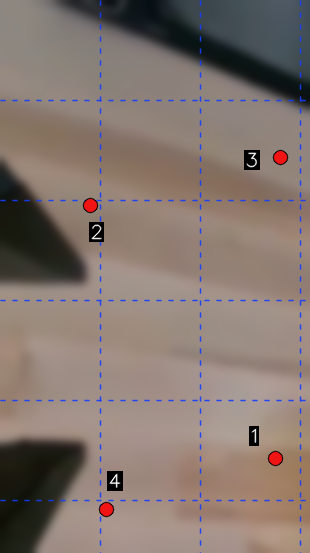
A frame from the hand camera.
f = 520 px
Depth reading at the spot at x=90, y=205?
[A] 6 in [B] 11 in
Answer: B
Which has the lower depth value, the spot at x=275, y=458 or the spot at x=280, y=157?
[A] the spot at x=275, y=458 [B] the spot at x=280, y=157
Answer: A
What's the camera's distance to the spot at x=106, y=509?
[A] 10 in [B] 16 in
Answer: A
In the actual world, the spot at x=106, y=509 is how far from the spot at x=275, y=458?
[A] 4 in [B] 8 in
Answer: A
